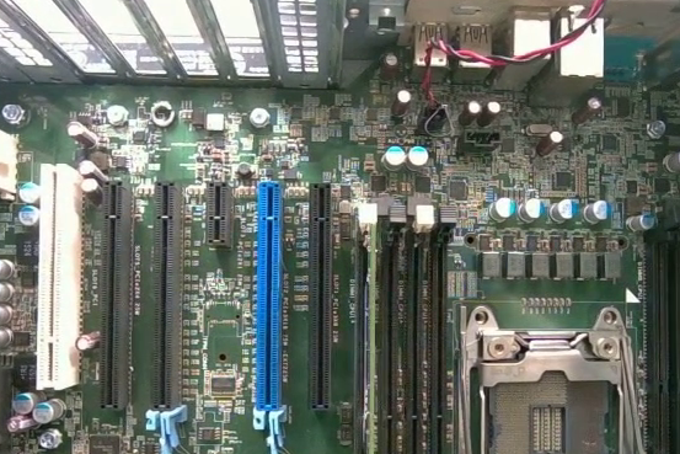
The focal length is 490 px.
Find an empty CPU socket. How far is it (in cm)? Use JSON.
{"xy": [549, 421], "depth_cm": 20.1}
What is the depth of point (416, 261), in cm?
20.0
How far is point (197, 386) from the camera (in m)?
0.198
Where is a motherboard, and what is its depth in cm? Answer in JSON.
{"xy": [218, 156], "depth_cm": 20.1}
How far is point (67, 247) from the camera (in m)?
0.188
